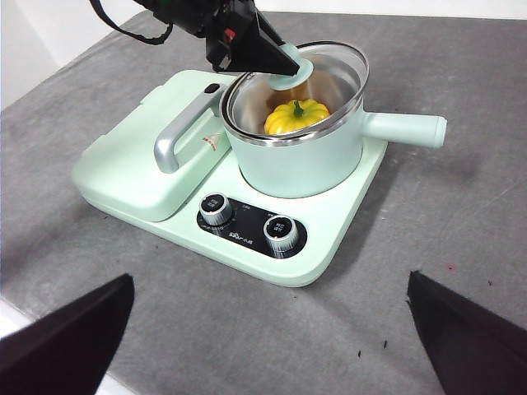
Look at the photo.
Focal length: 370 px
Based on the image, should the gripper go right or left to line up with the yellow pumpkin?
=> Right
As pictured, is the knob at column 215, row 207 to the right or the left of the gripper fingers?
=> Left
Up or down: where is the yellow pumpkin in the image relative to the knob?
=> Up
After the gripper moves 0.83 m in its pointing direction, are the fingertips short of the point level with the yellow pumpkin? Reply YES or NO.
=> NO
